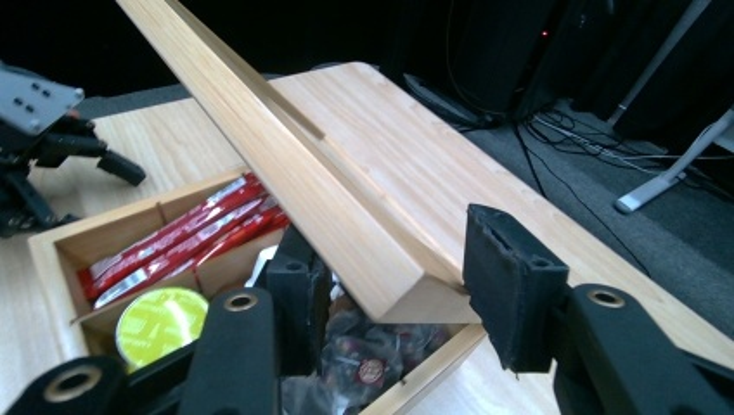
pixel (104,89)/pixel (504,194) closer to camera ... pixel (504,194)
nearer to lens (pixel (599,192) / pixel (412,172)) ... pixel (412,172)
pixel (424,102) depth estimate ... 170 centimeters
